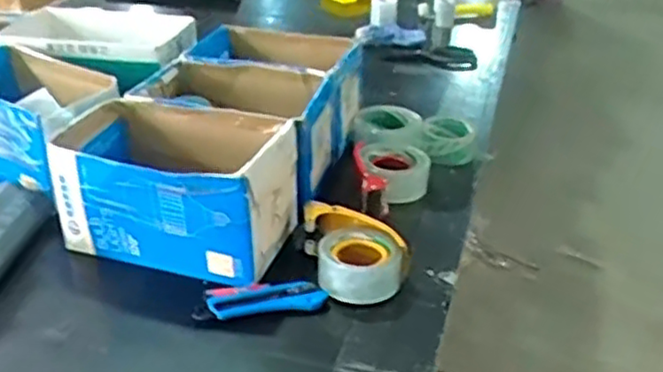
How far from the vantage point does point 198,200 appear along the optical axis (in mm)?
838

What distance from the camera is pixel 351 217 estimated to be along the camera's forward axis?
0.95 metres

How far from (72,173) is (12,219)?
133 mm

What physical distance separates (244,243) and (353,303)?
15.3cm

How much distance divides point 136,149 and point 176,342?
1.239ft

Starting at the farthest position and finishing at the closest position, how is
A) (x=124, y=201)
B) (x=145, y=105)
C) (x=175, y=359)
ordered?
1. (x=145, y=105)
2. (x=124, y=201)
3. (x=175, y=359)

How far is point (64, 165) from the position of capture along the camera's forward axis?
895mm

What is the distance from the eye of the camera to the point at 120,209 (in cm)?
88.8

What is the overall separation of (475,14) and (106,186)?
1908mm

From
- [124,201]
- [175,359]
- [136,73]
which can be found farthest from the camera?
[136,73]

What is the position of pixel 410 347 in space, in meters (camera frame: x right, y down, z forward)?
(0.090, 0.183, 0.800)

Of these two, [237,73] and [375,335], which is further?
[237,73]

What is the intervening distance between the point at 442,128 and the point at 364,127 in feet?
0.47

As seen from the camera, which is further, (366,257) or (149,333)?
(366,257)

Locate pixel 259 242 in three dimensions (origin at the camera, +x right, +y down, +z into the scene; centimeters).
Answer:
(-9.2, 7.2, 89.7)

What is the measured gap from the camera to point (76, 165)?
0.88 metres

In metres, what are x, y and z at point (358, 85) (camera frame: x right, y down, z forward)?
(0.051, -0.190, 1.335)

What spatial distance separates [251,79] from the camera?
3.935 feet

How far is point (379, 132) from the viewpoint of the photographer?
50.98 inches

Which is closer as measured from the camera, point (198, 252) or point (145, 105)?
point (198, 252)

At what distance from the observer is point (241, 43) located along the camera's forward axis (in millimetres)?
1386

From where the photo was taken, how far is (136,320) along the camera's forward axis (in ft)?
2.75

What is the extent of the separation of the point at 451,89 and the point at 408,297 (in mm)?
906
